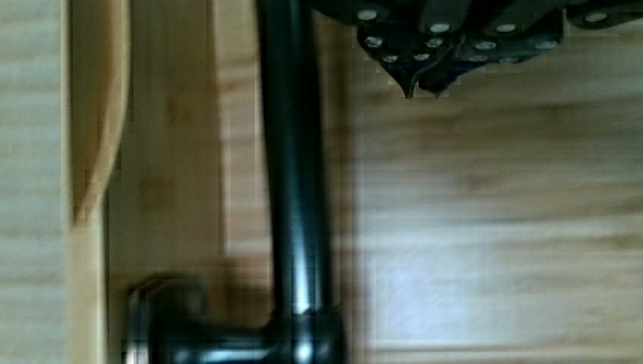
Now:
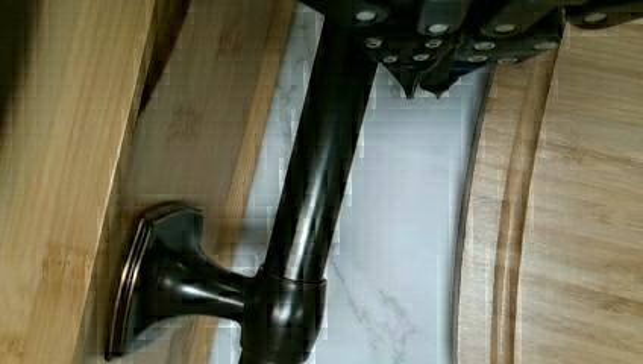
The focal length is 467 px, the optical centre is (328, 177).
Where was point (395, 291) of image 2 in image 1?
out of view
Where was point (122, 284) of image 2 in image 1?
out of view
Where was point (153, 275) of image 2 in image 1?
moved
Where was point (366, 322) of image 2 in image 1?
out of view
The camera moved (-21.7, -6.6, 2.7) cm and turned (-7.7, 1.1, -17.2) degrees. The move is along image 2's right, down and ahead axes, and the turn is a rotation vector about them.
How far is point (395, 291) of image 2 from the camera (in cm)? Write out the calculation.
Match in image 1: out of view, so can't triangulate
Depth by eye ≈ 21.5 cm
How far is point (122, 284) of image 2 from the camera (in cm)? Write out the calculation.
Match in image 1: out of view, so can't triangulate
Depth by eye ≈ 12.4 cm
